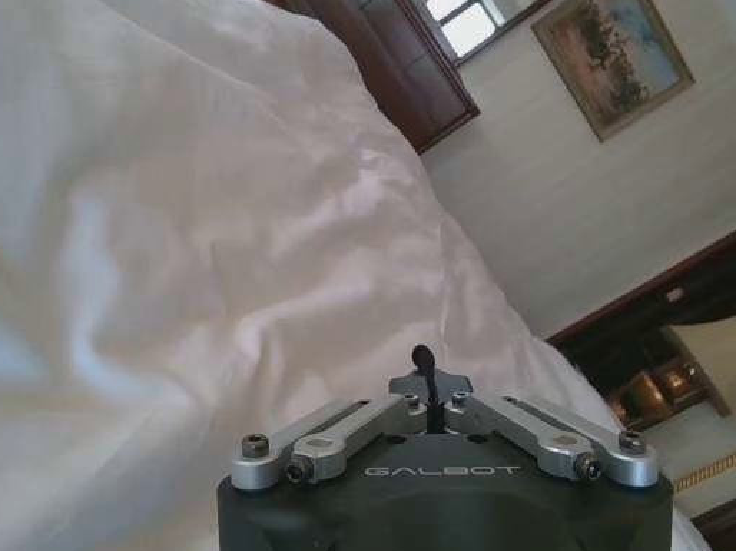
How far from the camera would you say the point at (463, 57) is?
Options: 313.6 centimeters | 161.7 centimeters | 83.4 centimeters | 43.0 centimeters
313.6 centimeters
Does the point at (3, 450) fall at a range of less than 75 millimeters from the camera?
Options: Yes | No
No
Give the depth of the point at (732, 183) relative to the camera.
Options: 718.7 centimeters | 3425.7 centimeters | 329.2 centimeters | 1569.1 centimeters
329.2 centimeters
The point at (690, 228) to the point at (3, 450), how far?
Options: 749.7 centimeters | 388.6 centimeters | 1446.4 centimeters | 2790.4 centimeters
388.6 centimeters
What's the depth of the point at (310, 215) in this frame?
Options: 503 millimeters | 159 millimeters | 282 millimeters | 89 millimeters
503 millimeters
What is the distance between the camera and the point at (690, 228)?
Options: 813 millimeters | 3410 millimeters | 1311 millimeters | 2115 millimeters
3410 millimeters
